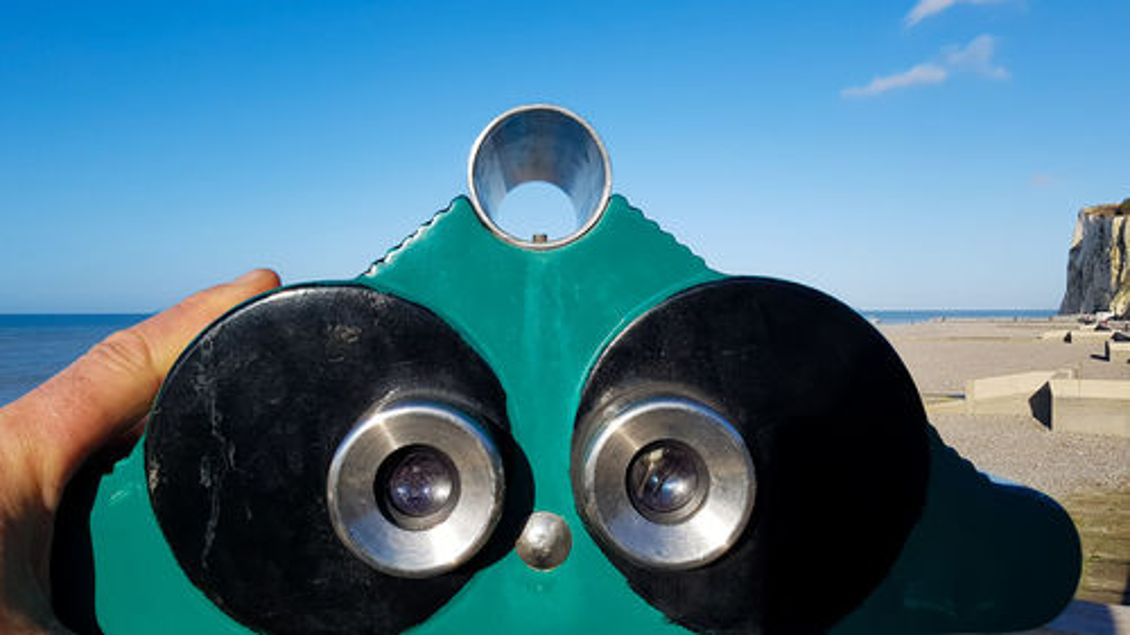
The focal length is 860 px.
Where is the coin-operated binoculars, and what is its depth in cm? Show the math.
Pixel: (559, 446)
Endpoints: (152, 432), (1067, 520)
Apparent span = √((1067 − 152)² + (520 − 432)²) = 919 px
Real span ≈ 24.6 cm
Depth = focal length × real span ÷ apparent span = 860 × 24.6 ÷ 919 = 23.0 cm
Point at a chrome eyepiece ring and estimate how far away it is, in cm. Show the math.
Pixel: (665, 484)
Endpoints: (579, 453), (751, 514)
Apparent span = √((751 − 579)² + (514 − 453)²) = 182 px
Real span ≈ 4.6 cm
Depth = focal length × real span ÷ apparent span = 860 × 4.6 ÷ 182 = 21.7 cm
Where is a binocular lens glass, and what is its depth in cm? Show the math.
Pixel: (665, 480)
Endpoints: (642, 514), (690, 448)
Apparent span = √((690 − 642)² + (514 − 448)²) = 82 px
Real span ≈ 2.2 cm
Depth = focal length × real span ÷ apparent span = 860 × 2.2 ÷ 82 = 23.1 cm
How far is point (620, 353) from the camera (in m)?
0.23
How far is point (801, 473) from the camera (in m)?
0.23
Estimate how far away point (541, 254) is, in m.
0.25
